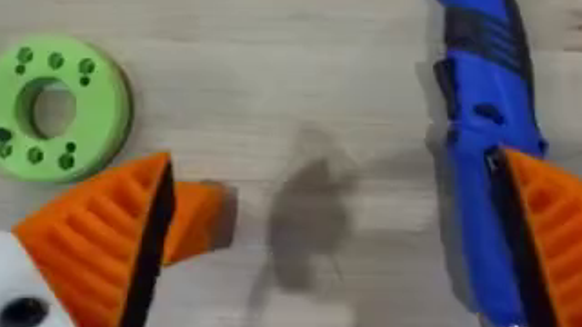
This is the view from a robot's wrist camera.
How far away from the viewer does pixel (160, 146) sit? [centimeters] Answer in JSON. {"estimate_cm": 41.2}
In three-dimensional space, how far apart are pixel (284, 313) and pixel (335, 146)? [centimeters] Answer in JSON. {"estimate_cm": 10.4}
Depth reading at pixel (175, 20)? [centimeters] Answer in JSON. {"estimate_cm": 41.6}
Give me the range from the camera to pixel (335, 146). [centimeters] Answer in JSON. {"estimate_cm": 40.1}
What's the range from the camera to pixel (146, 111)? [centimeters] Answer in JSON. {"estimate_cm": 41.4}
